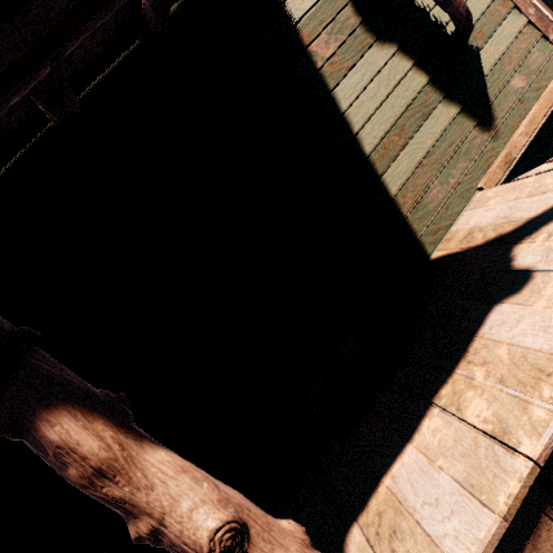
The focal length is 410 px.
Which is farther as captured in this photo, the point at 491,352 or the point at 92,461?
the point at 491,352

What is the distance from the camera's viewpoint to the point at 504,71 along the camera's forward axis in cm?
391

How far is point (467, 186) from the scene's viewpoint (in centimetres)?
385

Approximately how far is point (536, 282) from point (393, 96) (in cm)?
226

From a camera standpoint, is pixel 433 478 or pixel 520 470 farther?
pixel 433 478

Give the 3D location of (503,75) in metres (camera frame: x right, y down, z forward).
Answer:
(2.33, -2.07, 3.90)

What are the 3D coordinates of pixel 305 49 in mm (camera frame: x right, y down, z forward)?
(273, -2090, 3572)

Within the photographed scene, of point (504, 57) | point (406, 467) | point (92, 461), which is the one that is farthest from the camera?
point (504, 57)

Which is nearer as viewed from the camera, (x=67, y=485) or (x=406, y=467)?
(x=406, y=467)

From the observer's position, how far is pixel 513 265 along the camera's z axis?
2.65 meters

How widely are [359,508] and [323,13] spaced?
3913 mm

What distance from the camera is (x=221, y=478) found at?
11.6 feet

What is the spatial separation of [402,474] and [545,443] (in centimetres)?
83

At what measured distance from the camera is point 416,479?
2229 millimetres

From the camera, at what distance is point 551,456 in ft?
6.07

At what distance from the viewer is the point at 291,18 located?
354cm

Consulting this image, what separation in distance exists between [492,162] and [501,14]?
1.59 m

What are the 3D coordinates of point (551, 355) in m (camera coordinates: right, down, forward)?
(1.33, 0.37, 1.96)

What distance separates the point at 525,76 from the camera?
3949 millimetres

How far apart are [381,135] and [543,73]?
203cm

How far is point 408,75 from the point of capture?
3.75 metres

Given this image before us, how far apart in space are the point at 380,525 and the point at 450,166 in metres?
3.06

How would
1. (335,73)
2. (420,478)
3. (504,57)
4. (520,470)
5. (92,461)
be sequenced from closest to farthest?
(92,461) → (520,470) → (420,478) → (335,73) → (504,57)
